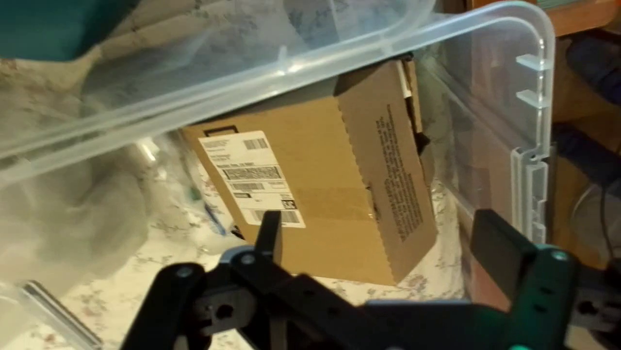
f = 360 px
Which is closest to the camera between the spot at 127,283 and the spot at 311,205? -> the spot at 311,205
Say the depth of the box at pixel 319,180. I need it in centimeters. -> 43.3 cm
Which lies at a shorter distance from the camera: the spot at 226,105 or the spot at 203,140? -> the spot at 226,105
